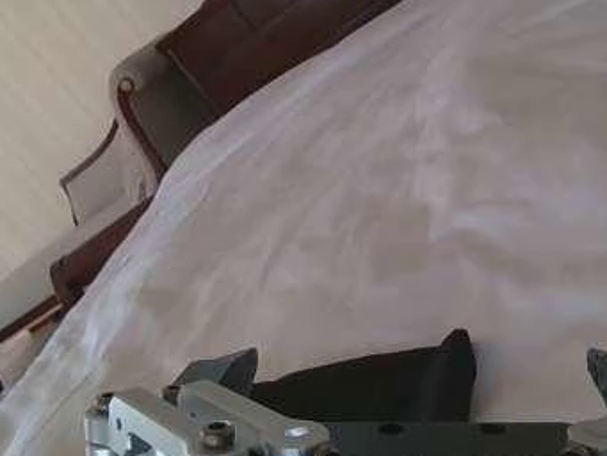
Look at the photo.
Next, the distance between pixel (490, 257) and pixel (11, 173). Measure in inches. A rough figure will do. Tell me briefly.
160 in or so.
From the camera, how far is pixel (48, 241)? Measure in inches. A rough figure will do. Tell me briefly.
Roughly 168 in.
Compute the depth of pixel (410, 241) in camera coordinates. Measure in inches. A rough figure will do. Tell me briefly.
Close to 19 in.
How much distance lies between pixel (48, 241) and pixel (465, 344), point to point? Measure in inches. A rough figure will do. Tell me briefly.
Estimated: 165 in.
Would pixel (465, 344) be farther from the viewpoint than pixel (387, 52)? True or false?
False.
